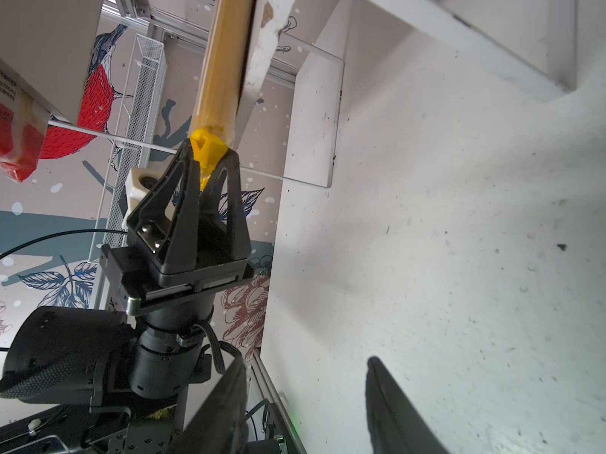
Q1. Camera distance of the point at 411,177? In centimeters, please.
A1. 23.9

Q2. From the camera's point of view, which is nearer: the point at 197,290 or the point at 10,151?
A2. point at 197,290

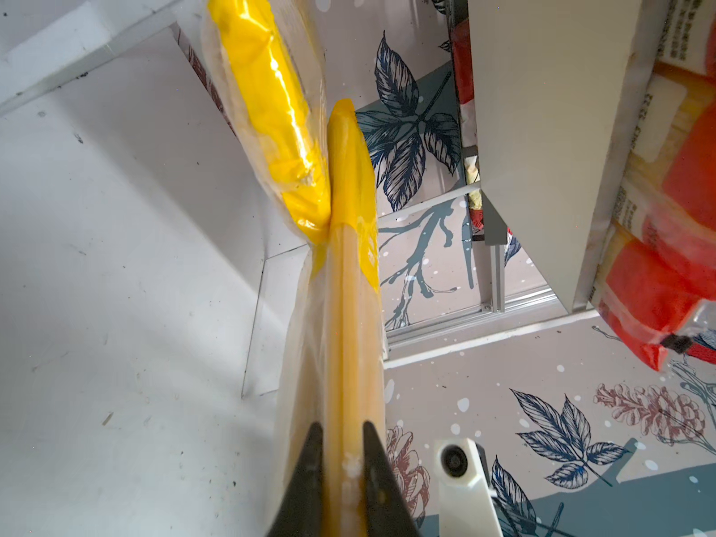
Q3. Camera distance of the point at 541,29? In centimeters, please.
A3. 19.1

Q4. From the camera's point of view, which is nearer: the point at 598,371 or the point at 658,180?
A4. point at 658,180

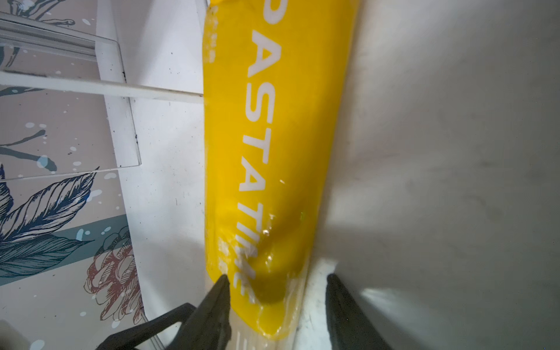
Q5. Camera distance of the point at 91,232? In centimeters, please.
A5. 53.8

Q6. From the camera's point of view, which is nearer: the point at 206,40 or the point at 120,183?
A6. point at 206,40

